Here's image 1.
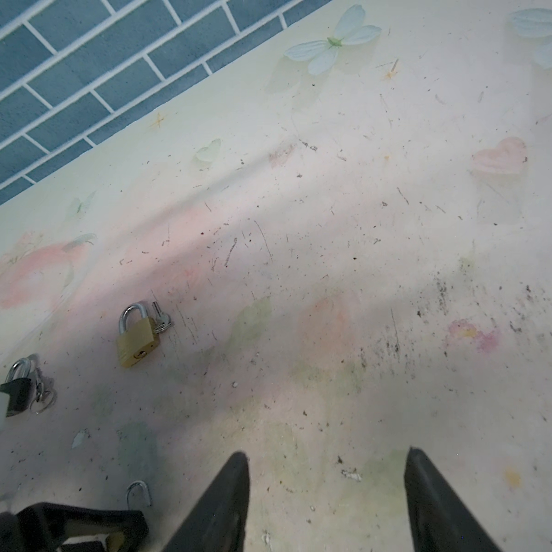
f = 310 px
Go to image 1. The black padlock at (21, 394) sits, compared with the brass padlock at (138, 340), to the left in the photo.
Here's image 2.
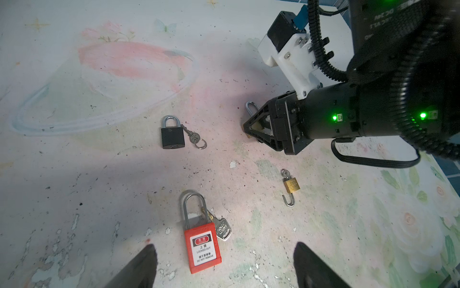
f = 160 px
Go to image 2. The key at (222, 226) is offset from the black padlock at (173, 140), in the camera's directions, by 2.9 inches to the right, 4.5 inches down and 0.5 inches back.
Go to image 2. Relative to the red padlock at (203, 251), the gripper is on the right.
